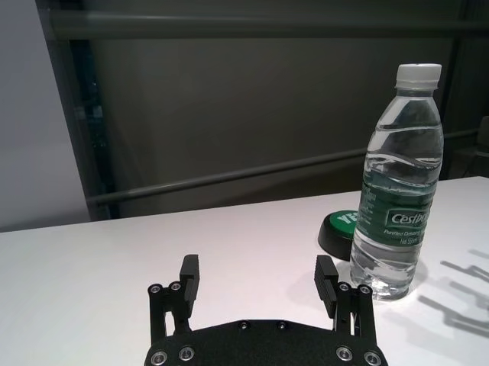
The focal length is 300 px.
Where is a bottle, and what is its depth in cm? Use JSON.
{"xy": [405, 152], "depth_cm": 26.2}
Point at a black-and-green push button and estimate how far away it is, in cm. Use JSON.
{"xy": [335, 238], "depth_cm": 38.4}
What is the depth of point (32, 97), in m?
0.43
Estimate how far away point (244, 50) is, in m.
0.88
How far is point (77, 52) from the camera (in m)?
0.74
